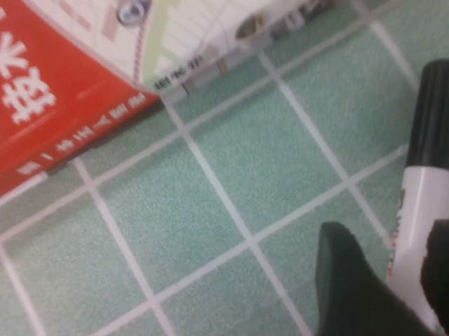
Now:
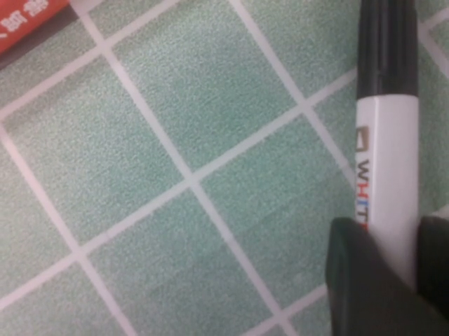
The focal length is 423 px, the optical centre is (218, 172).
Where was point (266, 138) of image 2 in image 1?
[316, 208]
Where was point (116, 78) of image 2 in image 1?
[192, 155]
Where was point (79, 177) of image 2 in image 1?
[157, 235]
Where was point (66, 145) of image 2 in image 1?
[148, 208]
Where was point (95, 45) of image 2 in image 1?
[176, 129]
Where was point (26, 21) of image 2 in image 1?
[127, 111]
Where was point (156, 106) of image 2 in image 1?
[223, 178]
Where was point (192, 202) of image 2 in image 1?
[251, 261]
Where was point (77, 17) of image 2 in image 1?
[164, 108]
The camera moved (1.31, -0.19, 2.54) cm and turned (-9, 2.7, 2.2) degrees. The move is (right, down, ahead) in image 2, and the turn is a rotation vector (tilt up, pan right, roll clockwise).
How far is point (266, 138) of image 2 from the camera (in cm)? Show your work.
In image 1: (316, 208)
Lens distortion: small
With the camera's turn undone = (316, 208) rotated by (9, -2.7, -2.2) degrees = (295, 138)
Shift in x = 295 - 266 = 29 px
Pixels from centre = 295 - 218 = 77 px
Depth = (focal length × move right - pixels from centre × move ahead) / shift = (423 × 1.31 - 77 × 2.54) / 29 = (554.13 - 195.58) / 29 = 358.55 / 29 = 12.4 cm
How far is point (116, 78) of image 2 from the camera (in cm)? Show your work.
In image 1: (192, 155)
Lens distortion: small
With the camera's turn undone = (192, 155) rotated by (9, -2.7, -2.2) degrees = (169, 89)
Shift in x = 169 - 116 = 53 px
Pixels from centre = 169 - 218 = -49 px
Depth = (focal length × move right - pixels from centre × move ahead) / shift = (423 × 1.31 - (-49) × 2.54) / 53 = (554.13 - (-124.46)) / 53 = 678.59 / 53 = 12.8 cm
